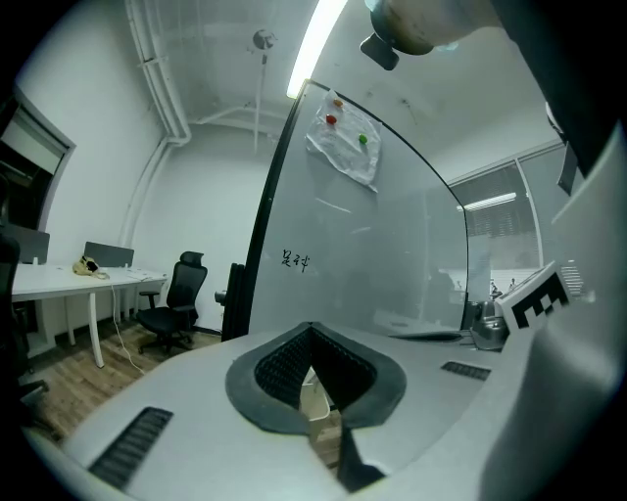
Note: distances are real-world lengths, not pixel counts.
[request] Tell me the distance between the spot at pixel (x=345, y=236) and the spot at pixel (x=286, y=261). Tell me briefly.
[reply] Estimated: 129 millimetres.
[request] Guess how far the spot at pixel (x=286, y=261) is from the lens. Answer in a sentence.
[reply] I'd estimate 241 millimetres.
[request] Okay, how far behind the spot at pixel (x=345, y=236) does the spot at pixel (x=410, y=260) sit? Tell me briefly.
[reply] Approximately 94 millimetres.
[request] How far is the spot at pixel (x=313, y=124) from me, looking through this camera? Answer in a sentence.
[reply] The depth is 283 millimetres.
[request] So how far away from us is the spot at pixel (x=334, y=341) in this picture? Tell me briefly.
[reply] Maybe 79 millimetres.
[request] Check whether the spot at pixel (x=417, y=170) lies at a greater depth than the spot at pixel (x=295, y=287).
[reply] yep
